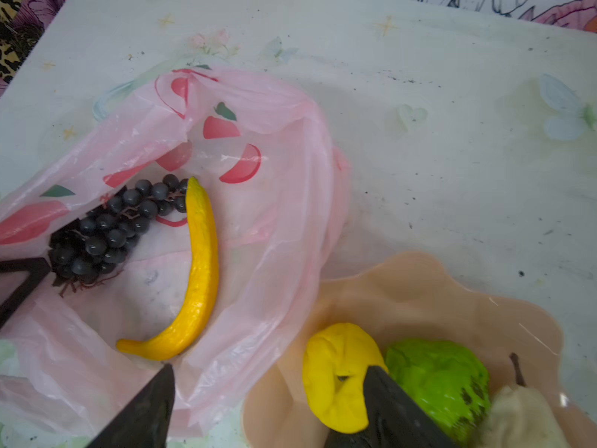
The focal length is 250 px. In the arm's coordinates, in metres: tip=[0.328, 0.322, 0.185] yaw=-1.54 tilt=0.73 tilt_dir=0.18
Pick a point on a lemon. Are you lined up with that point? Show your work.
Lemon: at (337, 372)
Spot straight below the gripper: (283, 344)
Gap right in the picture ≈ 0.036 m
Gap up in the picture ≈ -0.017 m
Picture right, in the arm's axes = (cos(yaw), sin(yaw)) = (cos(-1.54), sin(-1.54)) = (0.031, -1.000)
Picture up, in the arm's axes = (-sin(yaw), cos(yaw)) = (1.000, 0.031)
Move = gap right × picture right + gap up × picture up = 0.036 × (0.031, -1.000) + (-0.017) × (1.000, 0.031) = (-0.016, -0.037) m
New position = tip + move = (0.328, 0.322) + (-0.016, -0.037) = (0.312, 0.285) m
Distance to move = √((-0.016)² + (-0.037)²) = 0.040 m
Lined up (within 0.02 m)? 0.040 ≥ 0.02, so no
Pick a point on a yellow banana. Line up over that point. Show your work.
Yellow banana: at (200, 279)
Spot straight below the gripper: (283, 344)
Gap right in the picture ≈ -0.089 m
Gap up in the picture ≈ 0.051 m
Picture right, in the arm's axes = (cos(yaw), sin(yaw)) = (cos(-1.54), sin(-1.54)) = (0.031, -1.000)
Picture up, in the arm's axes = (-sin(yaw), cos(yaw)) = (1.000, 0.031)
Move = gap right × picture right + gap up × picture up = -0.089 × (0.031, -1.000) + 0.051 × (1.000, 0.031) = (0.048, 0.091) m
New position = tip + move = (0.328, 0.322) + (0.048, 0.091) = (0.376, 0.413) m
Distance to move = √(0.048² + 0.091²) = 0.103 m
Already lined up (within 0.02 m)? 0.103 ≥ 0.02, so no
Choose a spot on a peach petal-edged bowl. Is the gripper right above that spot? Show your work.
Peach petal-edged bowl: at (422, 295)
Spot straight below the gripper: (283, 344)
Gap right in the picture ≈ 0.120 m
Gap up in the picture ≈ 0.032 m
Picture right, in the arm's axes = (cos(yaw), sin(yaw)) = (cos(-1.54), sin(-1.54)) = (0.031, -1.000)
Picture up, in the arm's axes = (-sin(yaw), cos(yaw)) = (1.000, 0.031)
Move = gap right × picture right + gap up × picture up = 0.120 × (0.031, -1.000) + 0.032 × (1.000, 0.031) = (0.036, -0.119) m
New position = tip + move = (0.328, 0.322) + (0.036, -0.119) = (0.364, 0.203) m
Distance to move = √(0.036² + (-0.119)²) = 0.124 m
Lined up (within 0.02 m)? 0.124 ≥ 0.02, so no
